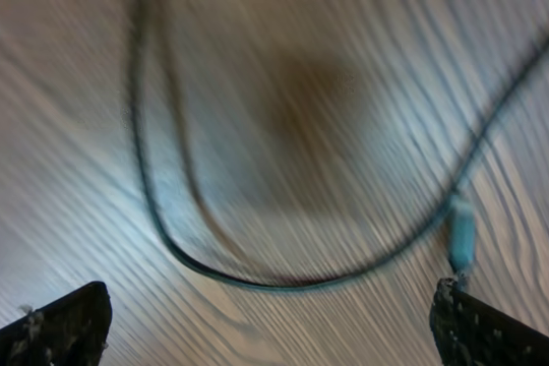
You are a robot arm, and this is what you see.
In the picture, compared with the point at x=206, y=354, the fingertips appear higher.
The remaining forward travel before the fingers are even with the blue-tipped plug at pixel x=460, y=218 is 2.7 inches.
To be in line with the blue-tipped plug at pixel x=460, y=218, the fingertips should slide 3.7 inches to the right.
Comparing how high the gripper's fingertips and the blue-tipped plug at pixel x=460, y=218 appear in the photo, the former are lower.
